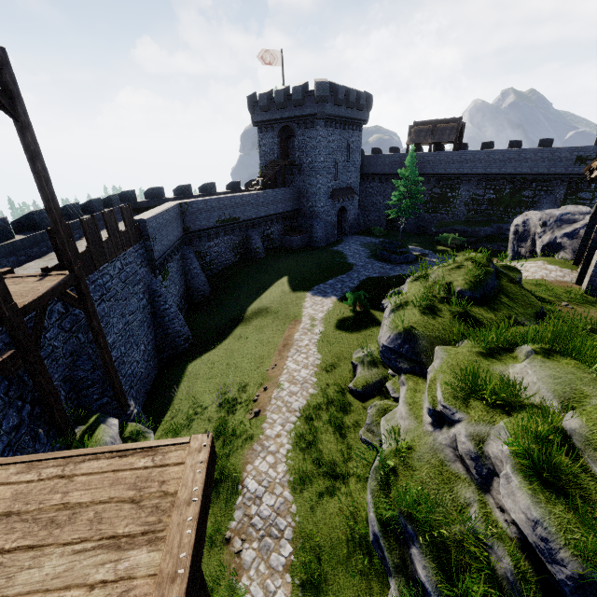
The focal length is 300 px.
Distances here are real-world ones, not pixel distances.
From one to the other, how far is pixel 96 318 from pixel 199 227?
18.0m

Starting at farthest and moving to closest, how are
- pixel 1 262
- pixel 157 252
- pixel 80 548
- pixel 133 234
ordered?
pixel 157 252 → pixel 133 234 → pixel 1 262 → pixel 80 548

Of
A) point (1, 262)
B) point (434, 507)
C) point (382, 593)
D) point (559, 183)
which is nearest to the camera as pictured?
point (434, 507)

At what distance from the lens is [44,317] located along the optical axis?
331 inches

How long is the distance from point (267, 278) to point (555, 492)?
982 inches

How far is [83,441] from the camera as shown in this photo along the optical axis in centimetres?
893

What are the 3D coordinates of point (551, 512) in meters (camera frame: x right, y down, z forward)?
(3.50, 2.96, 4.12)

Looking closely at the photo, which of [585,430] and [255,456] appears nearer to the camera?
[585,430]

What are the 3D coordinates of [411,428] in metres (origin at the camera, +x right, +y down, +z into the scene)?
(2.79, 3.21, 7.36)

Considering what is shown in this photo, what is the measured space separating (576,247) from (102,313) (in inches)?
987

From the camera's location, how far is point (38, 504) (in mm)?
3709

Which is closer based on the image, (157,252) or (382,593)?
(382,593)

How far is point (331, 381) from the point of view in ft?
45.6

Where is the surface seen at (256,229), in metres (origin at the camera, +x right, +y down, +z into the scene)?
(-4.68, -7.72, 33.62)

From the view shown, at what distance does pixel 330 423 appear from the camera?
38.5 feet

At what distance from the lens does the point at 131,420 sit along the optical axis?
1263cm

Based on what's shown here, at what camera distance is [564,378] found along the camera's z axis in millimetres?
5863

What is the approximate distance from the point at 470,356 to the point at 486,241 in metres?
31.7

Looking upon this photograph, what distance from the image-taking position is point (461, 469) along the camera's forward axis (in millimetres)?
5918

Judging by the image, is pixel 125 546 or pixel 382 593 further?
pixel 382 593

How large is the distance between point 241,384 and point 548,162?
39466mm

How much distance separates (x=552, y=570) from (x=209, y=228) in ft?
94.2

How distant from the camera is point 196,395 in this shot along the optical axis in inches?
620
